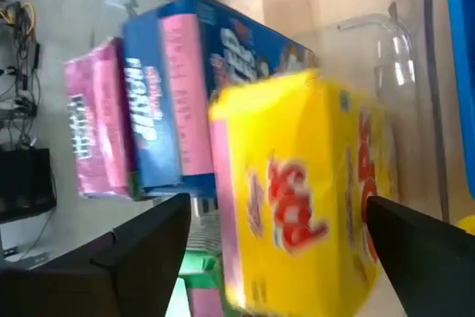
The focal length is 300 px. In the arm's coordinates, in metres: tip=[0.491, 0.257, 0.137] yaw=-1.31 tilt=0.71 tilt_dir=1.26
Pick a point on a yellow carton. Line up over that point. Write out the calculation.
Yellow carton: at (304, 189)
Spot straight below the gripper: (279, 206)
Gap right in the image ~ 0.023 m
Gap up in the image ~ 0.010 m
Image right, in the arm's axes = (cos(yaw), sin(yaw)) = (cos(-1.31), sin(-1.31)) = (0.258, -0.966)
Image up, in the arm's axes = (-sin(yaw), cos(yaw)) = (0.966, 0.258)
Move = gap right * image right + gap up * image up = 0.023 * (0.258, -0.966) + 0.010 * (0.966, 0.258) = (0.016, -0.020) m
New position = tip + move = (0.491, 0.257) + (0.016, -0.020) = (0.507, 0.237) m
Distance to move = sqrt(0.016**2 + (-0.020)**2) = 0.026 m
Lined up already (within 0.02 m)? 0.026 >= 0.02, so no
